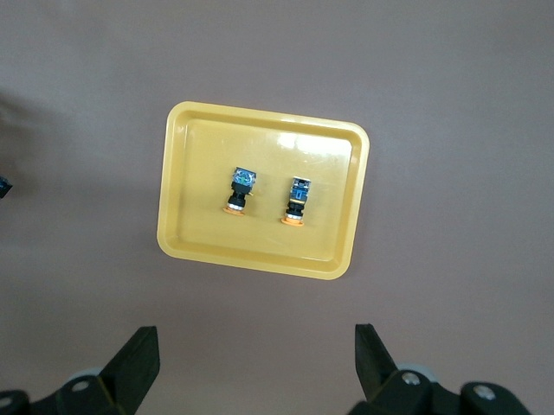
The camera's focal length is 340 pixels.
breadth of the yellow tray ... 33.1cm
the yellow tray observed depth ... 57.6cm
